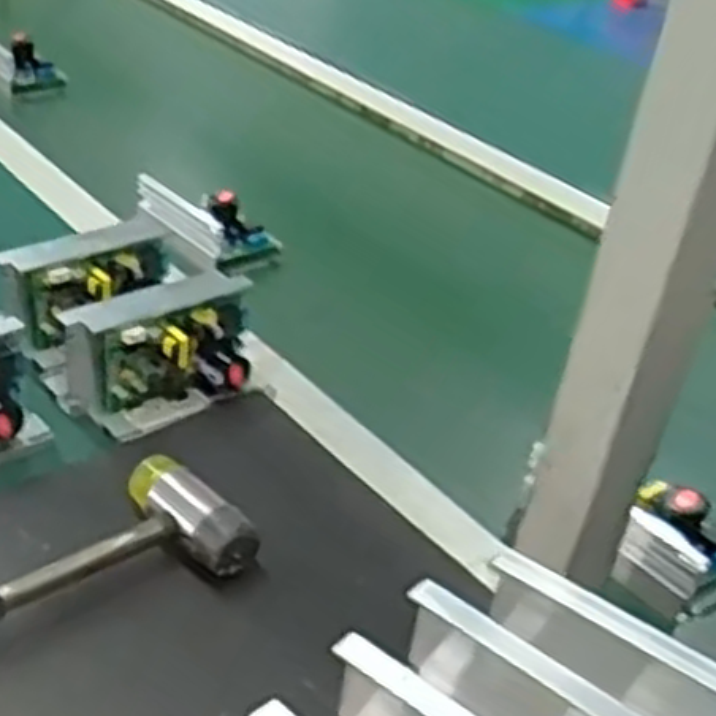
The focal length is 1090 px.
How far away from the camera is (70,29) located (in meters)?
2.19

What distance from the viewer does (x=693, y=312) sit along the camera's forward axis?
0.52 m

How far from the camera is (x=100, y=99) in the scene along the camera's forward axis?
2232mm

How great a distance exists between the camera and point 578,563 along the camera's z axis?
1.942 ft

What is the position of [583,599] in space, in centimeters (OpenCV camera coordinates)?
(10.9, 12.0, 55.0)

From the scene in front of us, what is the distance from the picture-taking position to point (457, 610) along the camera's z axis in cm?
51.7

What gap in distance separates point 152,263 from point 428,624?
1.200 feet

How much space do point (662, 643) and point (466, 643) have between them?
103 millimetres

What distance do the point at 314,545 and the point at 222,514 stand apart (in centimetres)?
6.6

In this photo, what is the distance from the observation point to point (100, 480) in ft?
2.16

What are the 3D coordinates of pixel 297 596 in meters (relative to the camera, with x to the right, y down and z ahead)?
(-0.035, 0.137, 0.613)

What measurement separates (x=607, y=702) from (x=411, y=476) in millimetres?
273

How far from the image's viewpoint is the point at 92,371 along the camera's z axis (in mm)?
734

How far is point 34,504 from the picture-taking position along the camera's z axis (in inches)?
25.52

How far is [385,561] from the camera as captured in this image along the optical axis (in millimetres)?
642

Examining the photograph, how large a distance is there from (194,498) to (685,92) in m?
0.33

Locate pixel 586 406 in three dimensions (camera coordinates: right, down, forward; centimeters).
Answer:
(10.7, 2.6, 54.7)

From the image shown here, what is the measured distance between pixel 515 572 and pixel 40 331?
410mm
